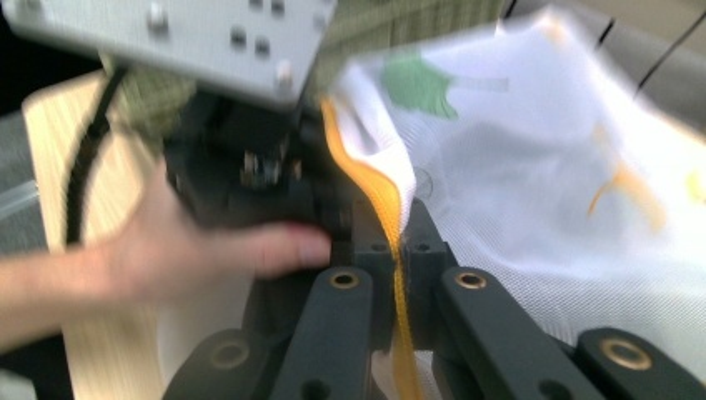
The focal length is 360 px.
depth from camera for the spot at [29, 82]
116.0 cm

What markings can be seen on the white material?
The white material bears scattered green and yellow-orange printed shapes.

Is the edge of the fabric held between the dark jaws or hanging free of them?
Held between the jaws

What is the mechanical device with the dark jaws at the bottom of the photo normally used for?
It is normally used for grasping and holding objects.

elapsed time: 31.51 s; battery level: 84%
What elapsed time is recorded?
The recorded elapsed time is 31.51 s.

